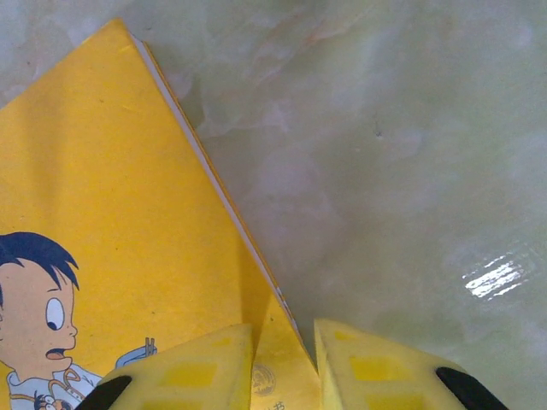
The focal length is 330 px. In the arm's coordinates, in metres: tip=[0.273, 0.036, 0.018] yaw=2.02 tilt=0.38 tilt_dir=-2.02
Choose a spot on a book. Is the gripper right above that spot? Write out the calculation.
Book: pixel (111, 213)
Going straight down, the gripper lands at: (282, 335)
Offset right in the image ≈ -0.048 m
Offset up in the image ≈ 0.034 m
Image right, in the arm's axes = (cos(yaw), sin(yaw)) = (cos(2.02), sin(2.02)) = (-0.434, 0.901)
Image up, in the arm's axes = (-sin(yaw), cos(yaw)) = (-0.901, -0.434)
Move = offset right × image right + offset up × image up = -0.048 × (-0.434, 0.901) + 0.034 × (-0.901, -0.434) = (-0.010, -0.058) m
Goal = tip + move = (0.273, 0.036) + (-0.010, -0.058) = (0.263, -0.022) m
Distance to move = √((-0.010)² + (-0.058)²) = 0.059 m
Lined up (within 0.02 m)? 0.059 ≥ 0.02, so no
